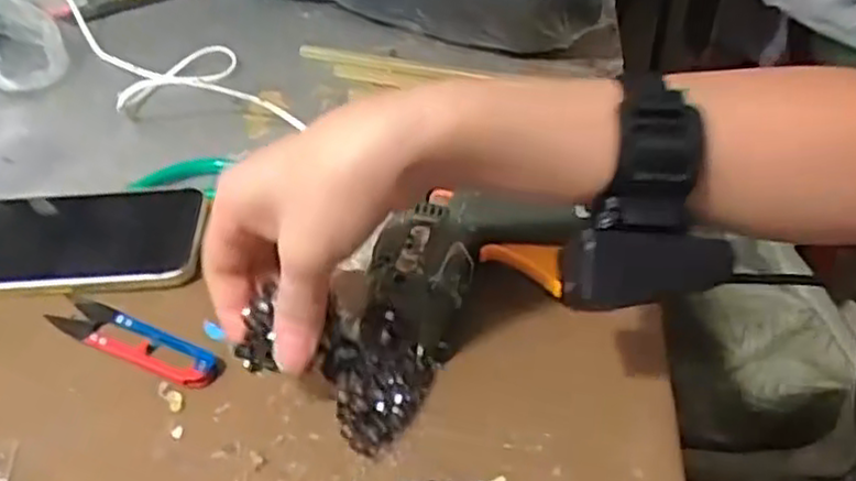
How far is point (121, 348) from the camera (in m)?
0.420
